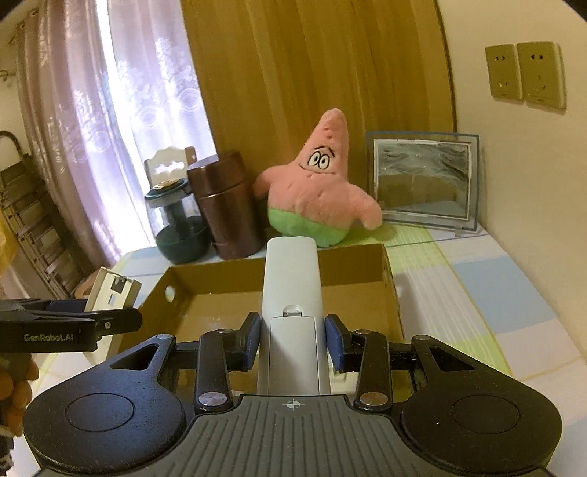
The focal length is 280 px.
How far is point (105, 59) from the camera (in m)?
0.993
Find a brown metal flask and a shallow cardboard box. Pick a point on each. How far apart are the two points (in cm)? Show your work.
Brown metal flask: pixel (221, 186), depth ≈ 46.5 cm
Shallow cardboard box: pixel (212, 295), depth ≈ 43.8 cm
Difference in the image plane ≈ 18.8 cm
Depth difference = 46.5 − 43.8 = 2.7 cm
Total distance = √(difference in the image plane² + depth difference²) = √(18.8² + 2.7²) = 19.0 cm
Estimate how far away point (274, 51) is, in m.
0.412
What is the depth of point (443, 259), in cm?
39.3
